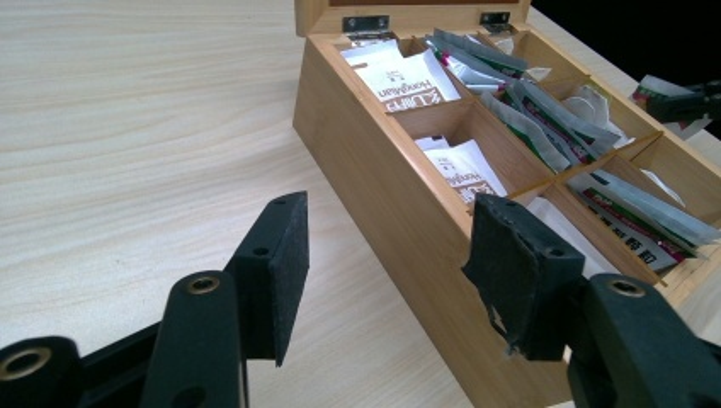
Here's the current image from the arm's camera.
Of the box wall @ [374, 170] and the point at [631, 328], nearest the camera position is the point at [631, 328].
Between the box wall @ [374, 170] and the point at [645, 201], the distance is 0.136 m.
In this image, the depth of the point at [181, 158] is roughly 0.238 m.
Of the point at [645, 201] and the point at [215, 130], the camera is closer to the point at [645, 201].
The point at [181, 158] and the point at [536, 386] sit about 0.232 m from each other.
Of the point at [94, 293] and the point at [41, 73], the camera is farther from the point at [41, 73].
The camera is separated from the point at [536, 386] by 0.149 m.
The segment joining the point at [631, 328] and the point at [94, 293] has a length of 0.209 m.
